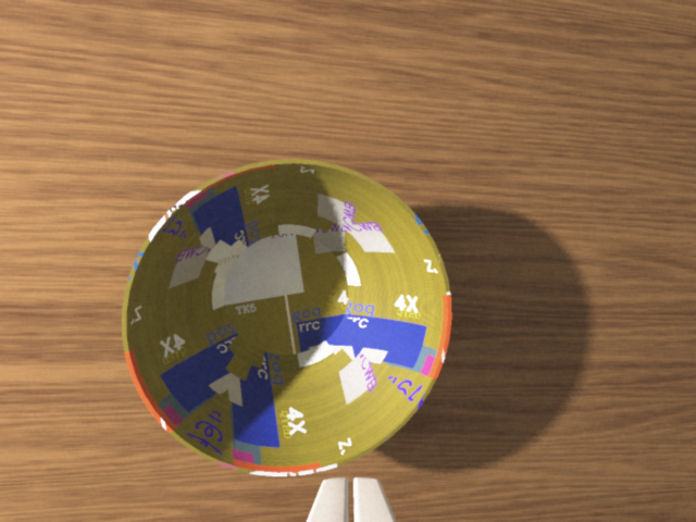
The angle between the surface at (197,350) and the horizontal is 53°.
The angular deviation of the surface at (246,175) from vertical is 21°.
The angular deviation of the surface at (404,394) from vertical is 25°.
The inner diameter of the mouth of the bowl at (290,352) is 0.116 metres.
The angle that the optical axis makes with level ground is 75°.
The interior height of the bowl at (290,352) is 0.046 metres.
